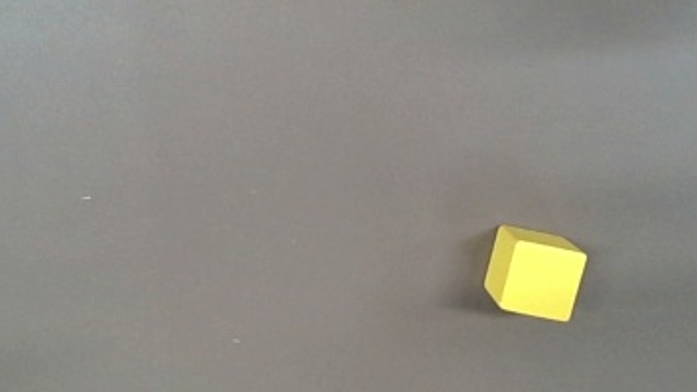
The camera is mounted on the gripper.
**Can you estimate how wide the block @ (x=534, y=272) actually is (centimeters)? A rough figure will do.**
about 6 centimeters

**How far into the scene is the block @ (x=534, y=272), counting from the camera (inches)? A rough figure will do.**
about 20 inches

